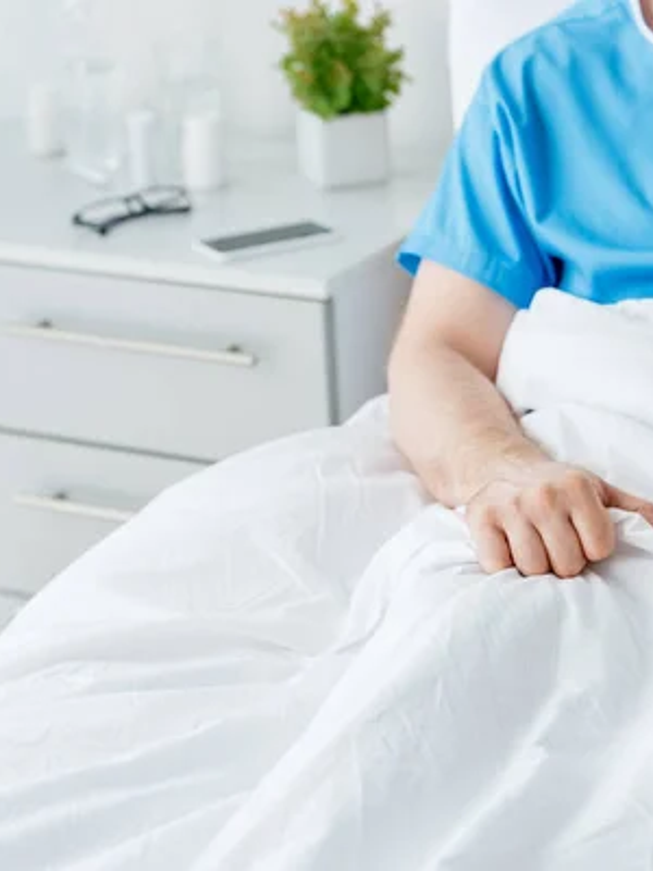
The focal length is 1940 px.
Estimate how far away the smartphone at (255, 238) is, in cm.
206.1
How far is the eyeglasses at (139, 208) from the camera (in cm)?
218.6
